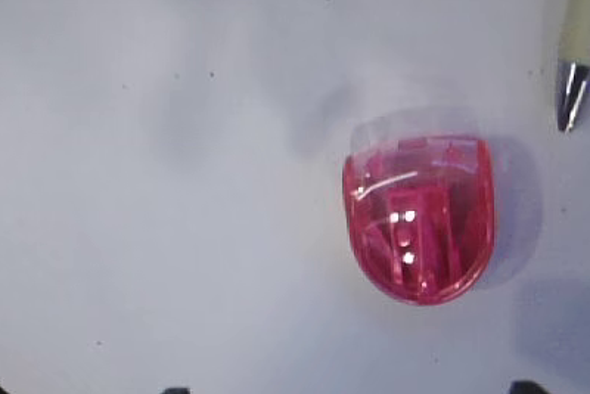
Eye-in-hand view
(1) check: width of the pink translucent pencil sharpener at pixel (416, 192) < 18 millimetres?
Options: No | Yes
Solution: No
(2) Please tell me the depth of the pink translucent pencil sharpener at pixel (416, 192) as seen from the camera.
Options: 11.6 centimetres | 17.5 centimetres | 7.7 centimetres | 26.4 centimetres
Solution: 17.5 centimetres
